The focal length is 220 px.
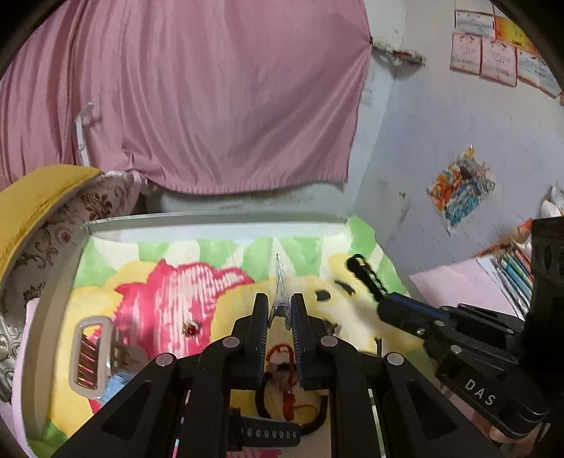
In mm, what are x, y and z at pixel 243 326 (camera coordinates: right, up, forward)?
(-16, -36, 92)

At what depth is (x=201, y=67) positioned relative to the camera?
2.339ft

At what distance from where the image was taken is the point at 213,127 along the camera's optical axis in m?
0.945

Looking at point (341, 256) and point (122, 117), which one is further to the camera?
point (122, 117)

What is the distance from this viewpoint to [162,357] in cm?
6.6

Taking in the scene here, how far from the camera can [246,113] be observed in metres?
0.933

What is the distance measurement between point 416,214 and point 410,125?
51.9 centimetres

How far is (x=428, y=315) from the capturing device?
109mm

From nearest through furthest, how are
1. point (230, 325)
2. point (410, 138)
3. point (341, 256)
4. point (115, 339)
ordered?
point (115, 339) < point (230, 325) < point (341, 256) < point (410, 138)

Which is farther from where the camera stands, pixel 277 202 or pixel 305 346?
pixel 277 202

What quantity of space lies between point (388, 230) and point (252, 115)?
1.025 metres

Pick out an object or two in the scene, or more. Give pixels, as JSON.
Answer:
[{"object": "silver clip", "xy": [280, 282]}]

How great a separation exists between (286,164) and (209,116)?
0.503 meters

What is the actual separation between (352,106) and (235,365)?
1333 mm

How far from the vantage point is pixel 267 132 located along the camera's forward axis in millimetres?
1028

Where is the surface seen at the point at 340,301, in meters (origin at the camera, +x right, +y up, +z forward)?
(0.061, -0.055, 0.205)

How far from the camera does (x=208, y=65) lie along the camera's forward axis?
0.715m

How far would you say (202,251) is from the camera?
228 millimetres
